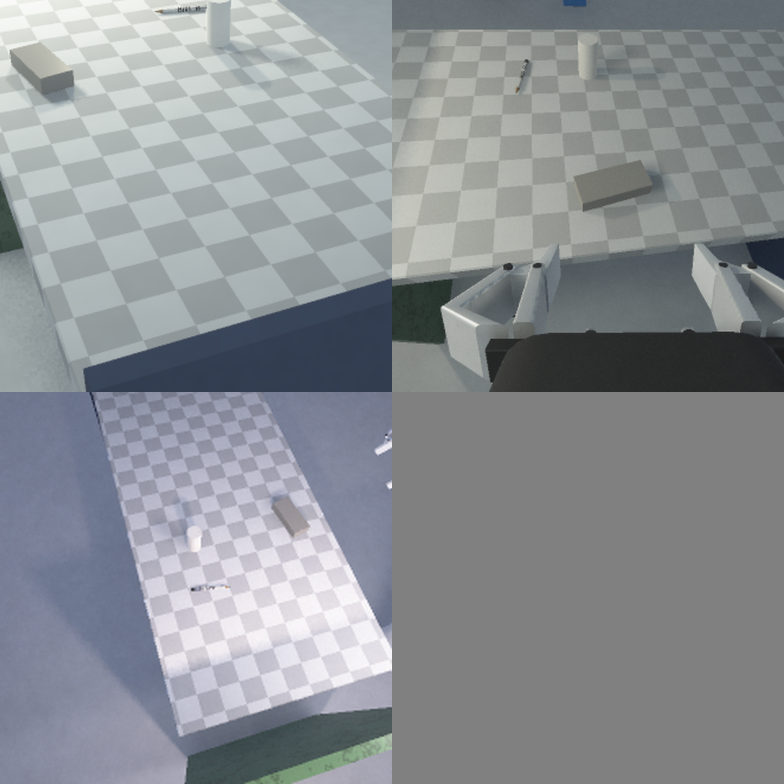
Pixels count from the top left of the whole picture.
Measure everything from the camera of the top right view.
Which way to the cylinder from the tool tip, left or right?
Left.
How deep is the cylinder relative to the fingertips, in the gripper's pointing direction?
About 38.1cm.
vertical offset, wrist-cam image, gripper line to the cylinder
Up 19.3cm.
The box within 10cm of the fingers' ends? True or false?
False.
